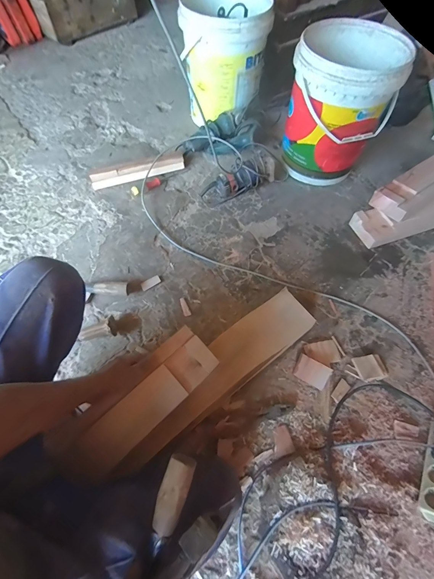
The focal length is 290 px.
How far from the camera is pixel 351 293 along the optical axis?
0.826 m

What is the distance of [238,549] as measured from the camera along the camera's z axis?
55.5 cm

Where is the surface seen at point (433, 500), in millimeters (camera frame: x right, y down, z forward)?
(408, 396, 550)

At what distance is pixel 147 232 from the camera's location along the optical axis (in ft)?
3.046

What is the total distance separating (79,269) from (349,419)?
809 mm

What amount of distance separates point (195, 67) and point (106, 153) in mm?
440

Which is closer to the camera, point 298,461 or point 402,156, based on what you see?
point 298,461

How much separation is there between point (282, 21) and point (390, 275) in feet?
3.200

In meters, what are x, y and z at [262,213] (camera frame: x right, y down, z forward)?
(0.154, -0.254, 0.980)

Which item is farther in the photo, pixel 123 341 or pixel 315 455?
pixel 123 341

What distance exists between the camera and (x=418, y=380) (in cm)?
70.8

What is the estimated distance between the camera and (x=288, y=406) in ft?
2.192

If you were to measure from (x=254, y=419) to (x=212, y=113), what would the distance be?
3.495 ft

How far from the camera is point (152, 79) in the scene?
55.38 inches

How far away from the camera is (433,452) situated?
0.581 m

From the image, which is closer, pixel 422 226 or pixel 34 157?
pixel 422 226

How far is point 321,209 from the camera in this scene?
0.992m

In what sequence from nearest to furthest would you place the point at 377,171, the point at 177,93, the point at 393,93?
the point at 393,93 < the point at 377,171 < the point at 177,93

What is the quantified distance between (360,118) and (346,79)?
12.1cm

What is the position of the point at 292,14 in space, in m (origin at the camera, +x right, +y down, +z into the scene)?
(0.271, -0.984, 1.046)

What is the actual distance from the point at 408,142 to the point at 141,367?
130.7 cm

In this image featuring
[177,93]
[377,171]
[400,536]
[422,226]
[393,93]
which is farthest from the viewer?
[177,93]

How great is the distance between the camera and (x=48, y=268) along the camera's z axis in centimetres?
45.9
